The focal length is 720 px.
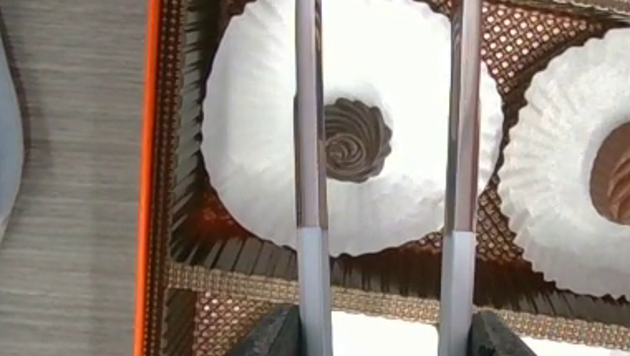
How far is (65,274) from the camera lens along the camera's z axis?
0.927 ft

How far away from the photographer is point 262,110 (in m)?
0.242

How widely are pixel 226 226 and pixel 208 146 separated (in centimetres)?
3.1

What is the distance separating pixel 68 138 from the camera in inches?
10.58

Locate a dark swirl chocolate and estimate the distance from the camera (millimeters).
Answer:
(358, 139), 240 millimeters

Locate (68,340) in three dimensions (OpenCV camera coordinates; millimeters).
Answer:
(-97, 65, 291)

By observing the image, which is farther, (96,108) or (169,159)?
(96,108)

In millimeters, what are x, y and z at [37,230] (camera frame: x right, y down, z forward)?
(-103, 21, 279)

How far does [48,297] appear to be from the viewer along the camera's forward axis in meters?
0.286

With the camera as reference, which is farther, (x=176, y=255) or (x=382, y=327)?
(x=382, y=327)

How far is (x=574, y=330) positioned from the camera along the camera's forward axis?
226mm

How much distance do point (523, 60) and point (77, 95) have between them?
0.155 m

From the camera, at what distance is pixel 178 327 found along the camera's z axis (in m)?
0.251

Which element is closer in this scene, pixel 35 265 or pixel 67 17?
pixel 67 17

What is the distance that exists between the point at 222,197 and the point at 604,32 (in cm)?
14.1

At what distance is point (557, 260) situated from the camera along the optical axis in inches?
9.86

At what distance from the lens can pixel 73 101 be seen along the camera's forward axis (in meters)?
0.265

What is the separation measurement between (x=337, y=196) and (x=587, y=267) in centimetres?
9.5
